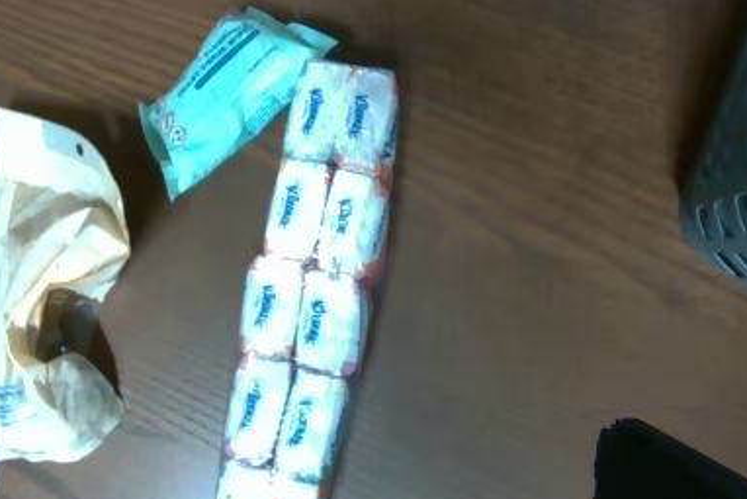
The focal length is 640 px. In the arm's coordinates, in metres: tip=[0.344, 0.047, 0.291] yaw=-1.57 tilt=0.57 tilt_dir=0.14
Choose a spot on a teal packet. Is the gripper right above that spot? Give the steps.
Teal packet: pixel (233, 92)
Going straight down, the gripper lands at: (327, 338)
Gap right in the image ~ -0.056 m
Gap up in the image ~ 0.139 m
Image right, in the arm's axes = (cos(yaw), sin(yaw)) = (cos(-1.57), sin(-1.57)) = (0.001, -1.000)
Image up, in the arm's axes = (-sin(yaw), cos(yaw)) = (1.000, 0.001)
Move = gap right * image right + gap up * image up = -0.056 * (0.001, -1.000) + 0.139 * (1.000, 0.001) = (0.139, 0.056) m
Target = tip + move = (0.344, 0.047) + (0.139, 0.056) = (0.483, 0.103) m
Length of the move = sqrt(0.139**2 + 0.056**2) = 0.150 m
Lined up (within 0.02 m)? 0.150 >= 0.02, so no
